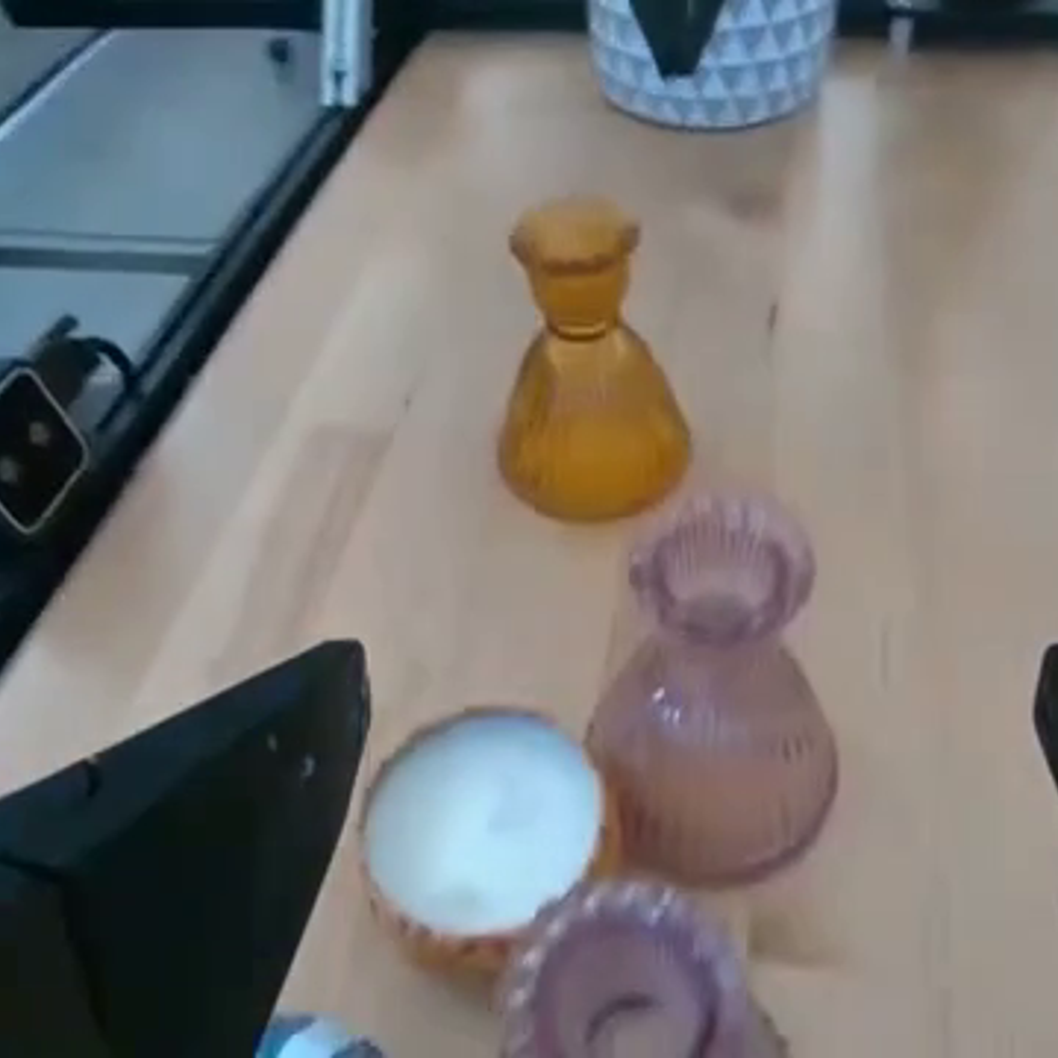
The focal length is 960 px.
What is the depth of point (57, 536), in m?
0.32
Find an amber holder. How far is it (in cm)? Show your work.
Pixel: (583, 371)
Edges: (595, 198), (595, 521)
Size in the image = 521 - 198 = 323 px
Physical size ≈ 10.2 cm
Distance from the camera = focal length × physical size / size in the image = 960 × 10.2 / 323 = 30.3 cm
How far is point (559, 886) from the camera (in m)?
0.21
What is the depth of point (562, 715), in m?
0.28
